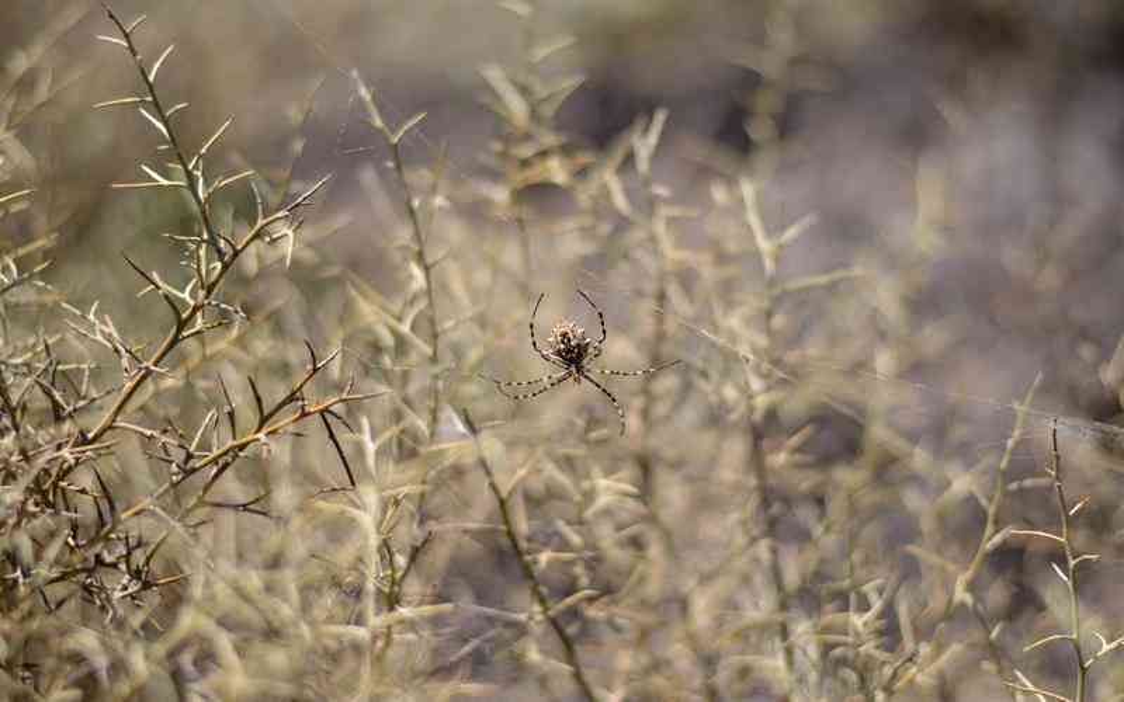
In this image, the depth of the spider at <572, 358> is roughly 613 millimetres.
In this image, the depth of the point at <1121, 310> is roughly 878 millimetres.
In this image, the depth of the point at <630, 318> is roughly 717 millimetres.
In this image, the depth of the point at <11, 520> is roughly 507 millimetres.
In this image, the depth of the point at <750, 572> is roughly 705 millimetres.
The actual distance between the point at <630, 318> and the spider at <572, 358> is close to 108 millimetres.
